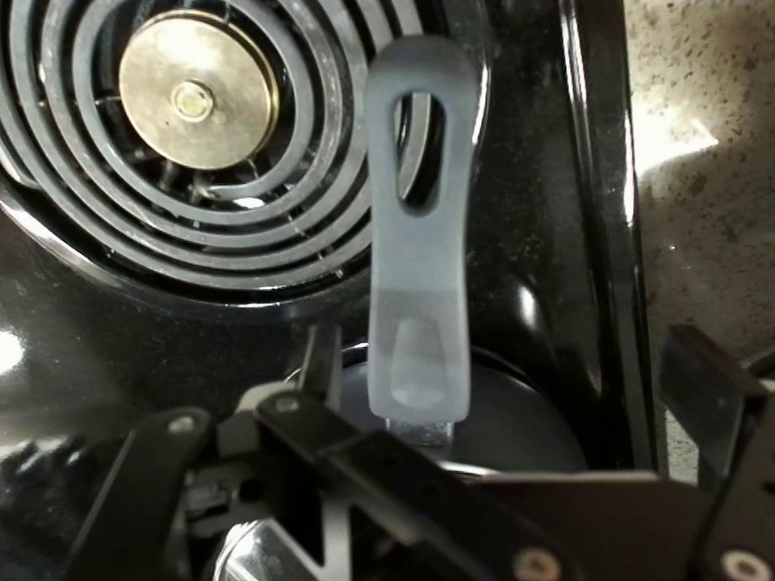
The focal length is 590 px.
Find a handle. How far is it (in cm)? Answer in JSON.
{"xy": [420, 311], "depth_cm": 18.8}
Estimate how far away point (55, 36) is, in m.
0.23
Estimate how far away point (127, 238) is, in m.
0.28
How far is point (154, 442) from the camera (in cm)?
10.3
